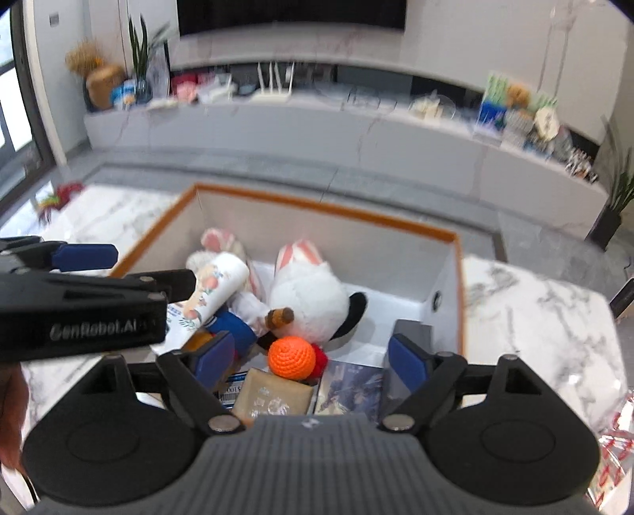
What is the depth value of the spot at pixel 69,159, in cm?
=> 176.8 centimetres
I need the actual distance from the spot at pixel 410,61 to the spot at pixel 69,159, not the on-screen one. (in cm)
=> 261.6 centimetres
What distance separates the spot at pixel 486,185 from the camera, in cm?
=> 117.7 centimetres
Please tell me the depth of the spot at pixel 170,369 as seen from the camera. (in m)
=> 0.078 metres
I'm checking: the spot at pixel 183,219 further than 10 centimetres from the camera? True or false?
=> true
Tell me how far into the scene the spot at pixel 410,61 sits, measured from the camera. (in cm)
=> 111.5 centimetres
